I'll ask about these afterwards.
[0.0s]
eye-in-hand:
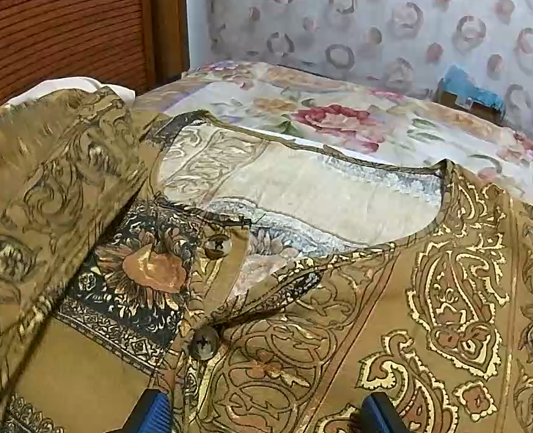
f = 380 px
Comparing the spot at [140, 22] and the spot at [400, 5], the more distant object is the spot at [400, 5].
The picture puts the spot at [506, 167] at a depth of 0.883 meters.
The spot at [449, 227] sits 0.200 meters from the camera.
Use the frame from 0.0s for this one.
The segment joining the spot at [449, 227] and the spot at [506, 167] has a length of 0.888 meters.
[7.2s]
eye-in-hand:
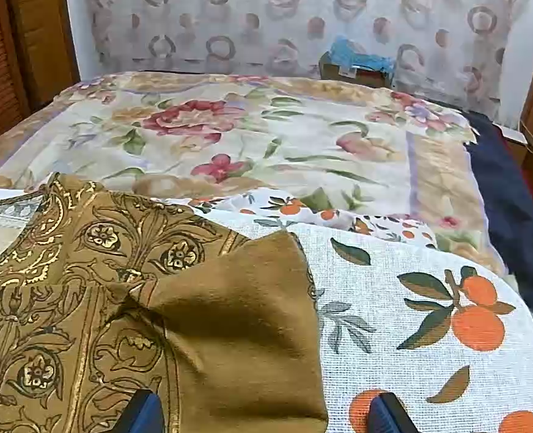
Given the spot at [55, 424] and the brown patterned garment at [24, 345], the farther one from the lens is the brown patterned garment at [24, 345].
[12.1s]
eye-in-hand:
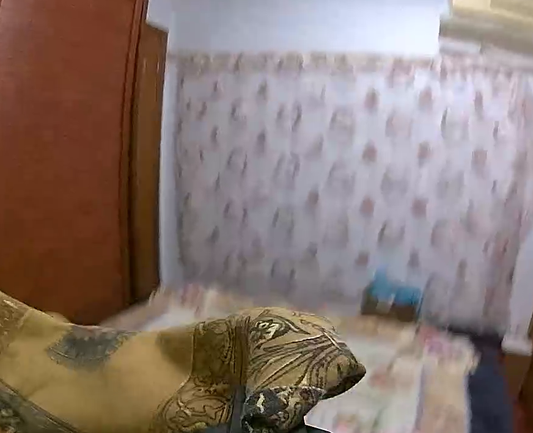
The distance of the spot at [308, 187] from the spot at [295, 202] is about 0.119 meters.
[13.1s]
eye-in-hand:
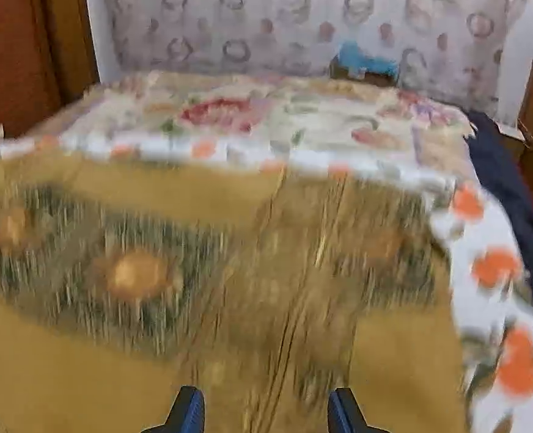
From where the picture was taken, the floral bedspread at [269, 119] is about 1.065 meters away.
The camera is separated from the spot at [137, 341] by 0.157 meters.
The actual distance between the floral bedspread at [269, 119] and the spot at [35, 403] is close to 1.006 meters.
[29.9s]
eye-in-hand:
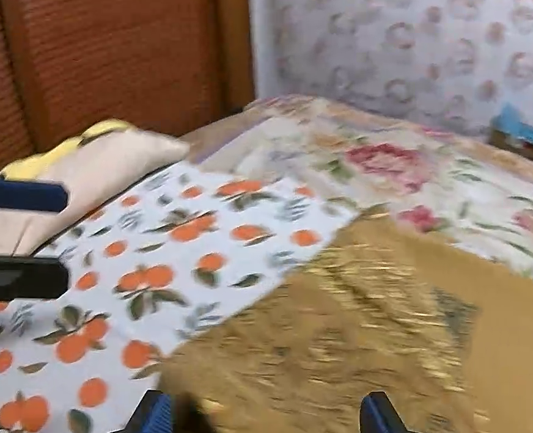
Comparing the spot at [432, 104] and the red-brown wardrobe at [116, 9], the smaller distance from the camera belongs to the red-brown wardrobe at [116, 9].
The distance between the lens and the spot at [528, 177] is 0.954 meters.
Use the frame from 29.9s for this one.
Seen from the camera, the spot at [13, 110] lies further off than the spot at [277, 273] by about 0.504 meters.
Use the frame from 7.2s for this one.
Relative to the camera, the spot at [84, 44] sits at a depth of 1.860 meters.
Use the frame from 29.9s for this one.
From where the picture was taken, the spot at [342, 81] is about 2.030 meters away.
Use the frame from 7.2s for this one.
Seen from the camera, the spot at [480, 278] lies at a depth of 0.163 meters.
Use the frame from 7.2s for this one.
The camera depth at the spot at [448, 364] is 0.126 meters.
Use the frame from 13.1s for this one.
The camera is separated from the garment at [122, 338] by 0.159 meters.
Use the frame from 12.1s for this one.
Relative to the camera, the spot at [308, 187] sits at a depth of 2.225 meters.
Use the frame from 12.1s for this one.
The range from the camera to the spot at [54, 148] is 1.092 meters.
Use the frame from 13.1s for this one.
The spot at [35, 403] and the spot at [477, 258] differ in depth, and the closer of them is the spot at [35, 403].
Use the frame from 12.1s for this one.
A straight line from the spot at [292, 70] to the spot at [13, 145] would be 1.639 meters long.
